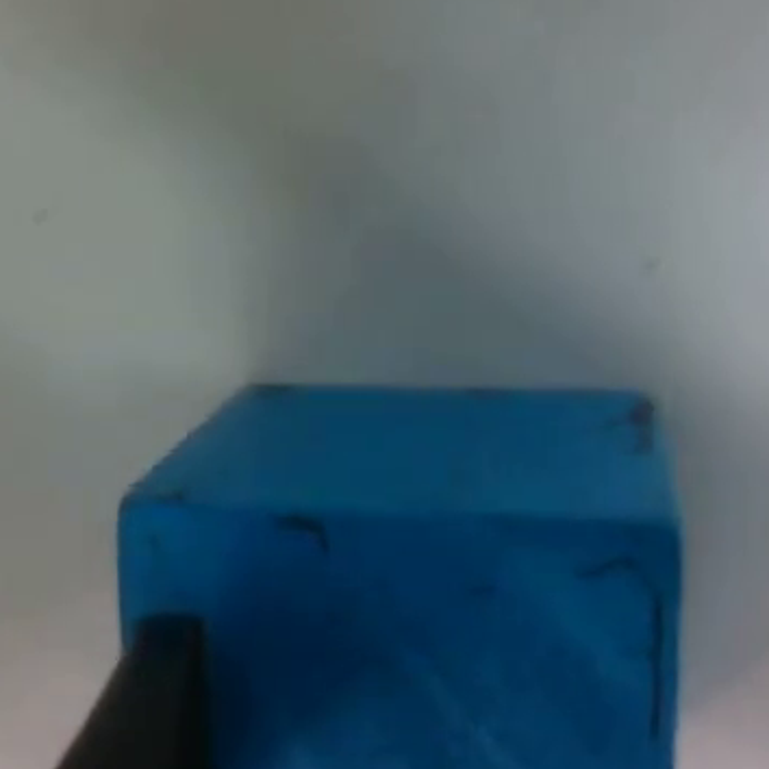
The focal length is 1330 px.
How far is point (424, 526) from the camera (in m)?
0.109
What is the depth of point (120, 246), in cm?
16.1
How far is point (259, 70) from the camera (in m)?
0.152
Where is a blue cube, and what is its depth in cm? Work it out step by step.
Position in the image: (405, 618)
Endpoints: (120, 610), (678, 610)
Span in pixels = 678 - 120 = 558 px
Actual span ≈ 4.6 cm
Distance from the camera = focal length · actual span / span in pixels = 1330 · 4.6 / 558 = 11.0 cm
